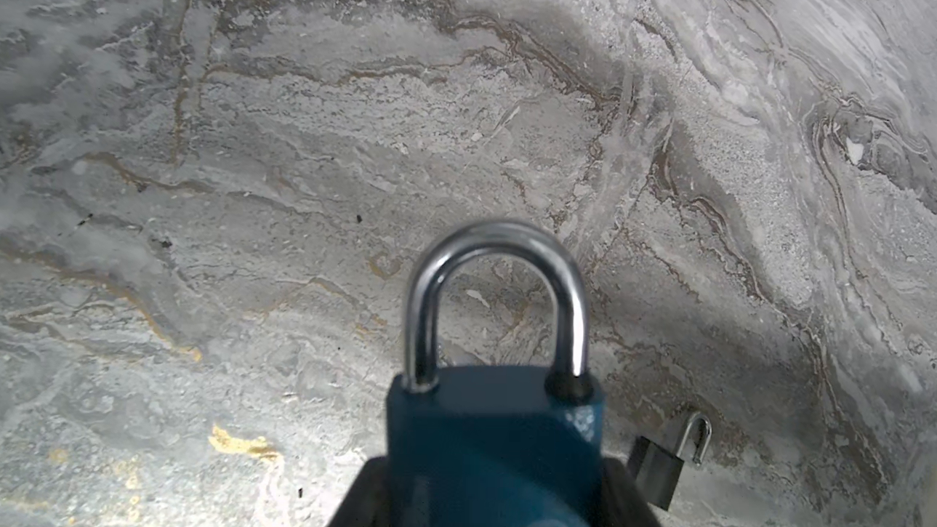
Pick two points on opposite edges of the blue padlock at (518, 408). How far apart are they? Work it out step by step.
True size ≈ 3.6 cm
Edge pixels: (387, 408), (602, 408)
Apparent size = 602 − 387 = 215 px
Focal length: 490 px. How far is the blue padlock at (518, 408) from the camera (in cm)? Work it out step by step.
Depth = focal length × true size ÷ apparent size = 490 × 3.6 ÷ 215 = 8.2 cm
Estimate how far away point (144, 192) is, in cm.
19.9
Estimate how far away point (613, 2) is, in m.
0.299
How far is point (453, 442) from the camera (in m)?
0.079
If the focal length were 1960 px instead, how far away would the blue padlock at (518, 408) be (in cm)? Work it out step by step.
Depth = focal length × true size ÷ apparent size = 1960 × 3.6 ÷ 215 = 32.8 cm
